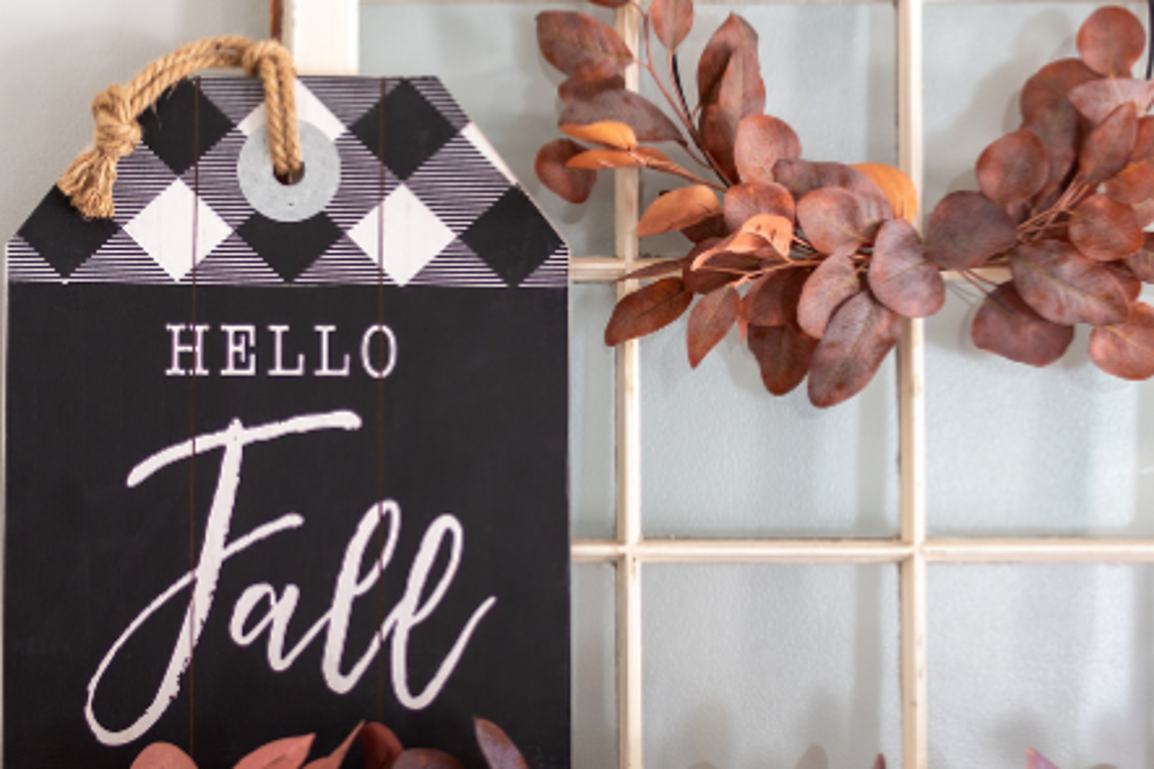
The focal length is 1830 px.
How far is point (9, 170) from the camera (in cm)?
122.2
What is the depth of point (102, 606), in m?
1.153
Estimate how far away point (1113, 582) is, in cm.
121.1
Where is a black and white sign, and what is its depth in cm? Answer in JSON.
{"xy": [285, 449], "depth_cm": 116.1}
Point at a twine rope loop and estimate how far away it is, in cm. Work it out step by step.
Position in the image: (154, 87)
Edge pixels: (61, 175), (293, 69)
Span in the image = sqrt((293 - 61)^2 + (175 - 69)^2) = 255 px
Actual span ≈ 16.0 cm
Depth = focal length * actual span / span in the image = 1830 * 16.0 / 255 = 114.8 cm
